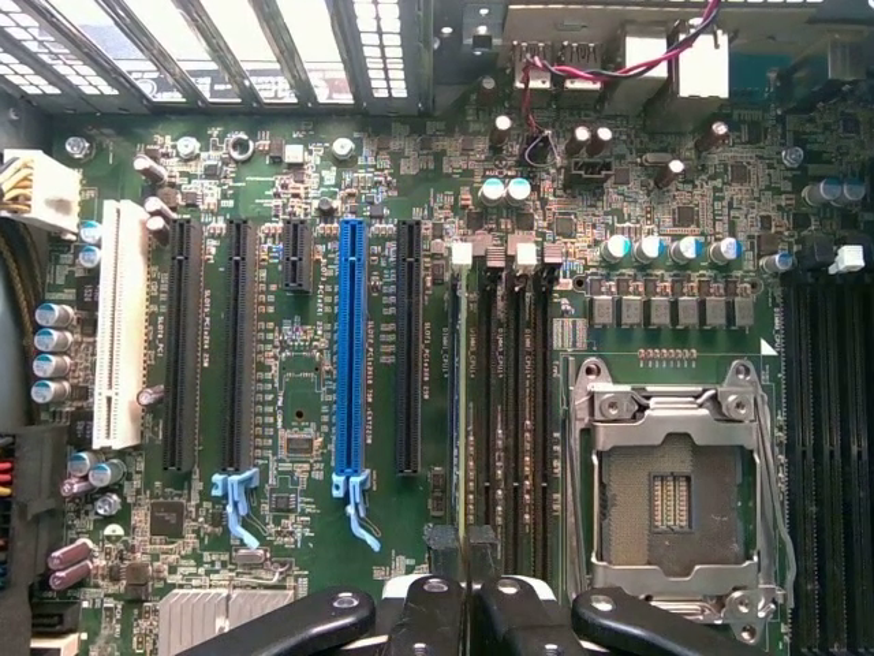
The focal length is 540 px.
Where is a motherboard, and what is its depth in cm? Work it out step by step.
Position in the image: (353, 345)
Edge pixels: (41, 375), (811, 372)
Size in the image = √((811 − 41)² + (375 − 372)²) = 770 px
Physical size ≈ 28.1 cm
Depth = focal length × physical size / size in the image = 540 × 28.1 / 770 = 19.7 cm
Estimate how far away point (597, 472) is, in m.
0.194
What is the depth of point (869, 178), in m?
0.205
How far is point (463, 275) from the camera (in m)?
0.186
